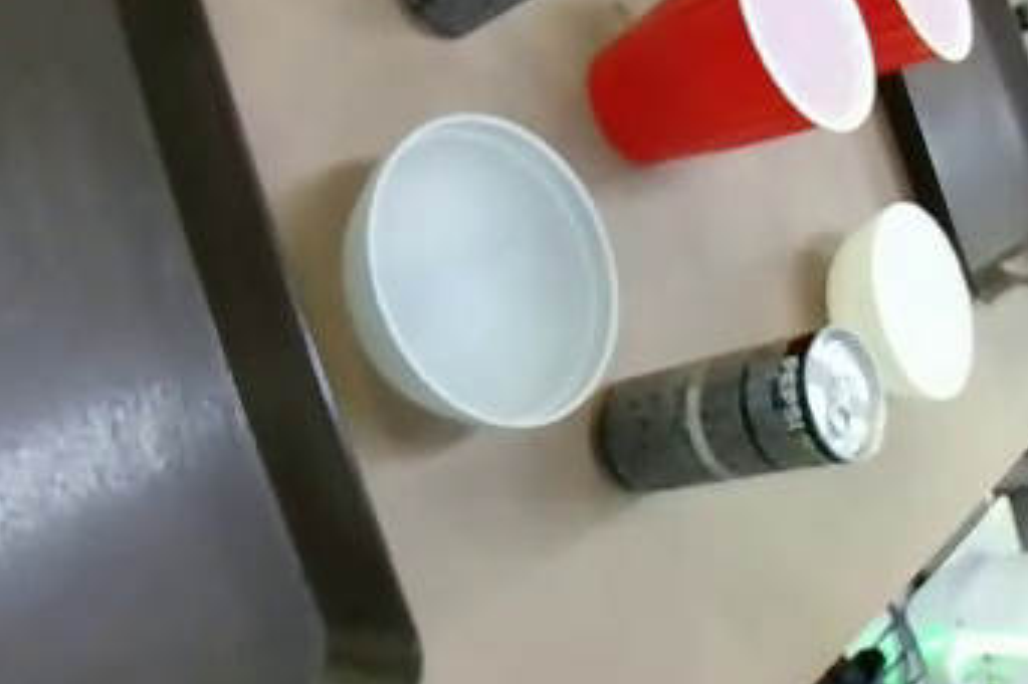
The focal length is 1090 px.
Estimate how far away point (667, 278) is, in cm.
53.8
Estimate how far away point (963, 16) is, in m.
0.615
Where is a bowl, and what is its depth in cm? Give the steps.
Position in the image: (480, 269)
Edge pixels: (480, 116), (480, 423)
Size in the image = 423 - 116 = 307 px
Real size ≈ 11.8 cm
Distance = focal length × real size / size in the image = 1090 × 11.8 / 307 = 41.9 cm
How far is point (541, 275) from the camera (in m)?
0.433
